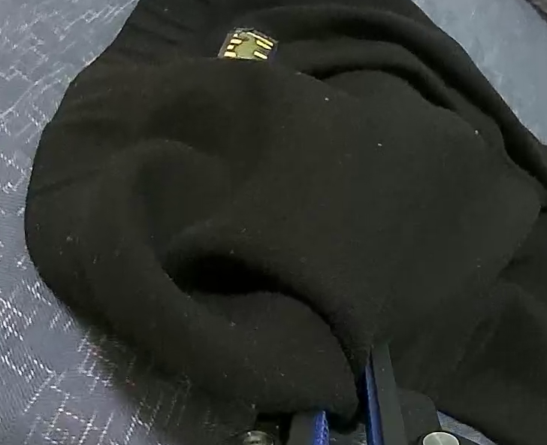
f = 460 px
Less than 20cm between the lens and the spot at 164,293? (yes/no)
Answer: Yes.
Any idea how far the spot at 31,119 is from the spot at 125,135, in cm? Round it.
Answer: Around 6cm, point to point.
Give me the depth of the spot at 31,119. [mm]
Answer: Roughly 183mm.
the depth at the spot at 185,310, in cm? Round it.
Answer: It's about 11cm away.
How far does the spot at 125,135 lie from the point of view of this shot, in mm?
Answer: Around 166mm.
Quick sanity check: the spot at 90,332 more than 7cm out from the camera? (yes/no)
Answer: Yes.
